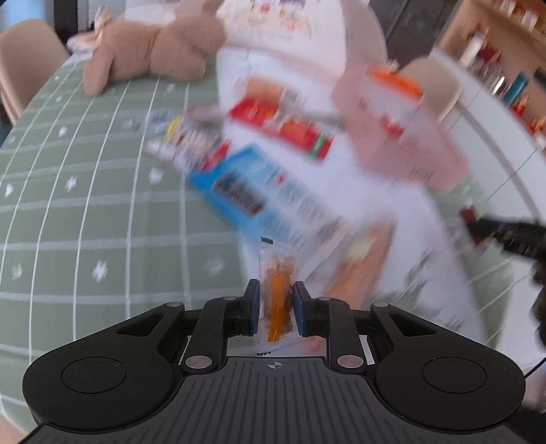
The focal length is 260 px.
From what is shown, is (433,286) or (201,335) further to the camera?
(433,286)

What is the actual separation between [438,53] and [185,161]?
4.967 ft

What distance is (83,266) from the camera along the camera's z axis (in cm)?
17.0

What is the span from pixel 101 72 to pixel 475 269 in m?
0.622

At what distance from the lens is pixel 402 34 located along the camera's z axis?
118.9cm

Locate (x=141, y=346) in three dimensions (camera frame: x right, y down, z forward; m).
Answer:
(-0.038, 0.036, 0.061)

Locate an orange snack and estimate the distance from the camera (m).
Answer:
(277, 294), 0.129 m

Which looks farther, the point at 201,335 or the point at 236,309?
the point at 236,309

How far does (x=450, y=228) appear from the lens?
326mm

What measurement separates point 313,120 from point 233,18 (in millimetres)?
303

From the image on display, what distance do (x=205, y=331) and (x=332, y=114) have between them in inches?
15.84

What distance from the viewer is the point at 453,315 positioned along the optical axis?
0.791ft

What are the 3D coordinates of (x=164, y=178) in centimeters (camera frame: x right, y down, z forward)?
(-10.8, -4.4, 23.9)

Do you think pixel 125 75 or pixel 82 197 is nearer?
pixel 82 197

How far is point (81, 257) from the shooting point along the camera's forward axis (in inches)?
6.84

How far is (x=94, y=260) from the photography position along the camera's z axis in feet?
0.578

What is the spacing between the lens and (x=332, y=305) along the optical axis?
95 mm

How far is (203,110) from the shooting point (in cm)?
31.3
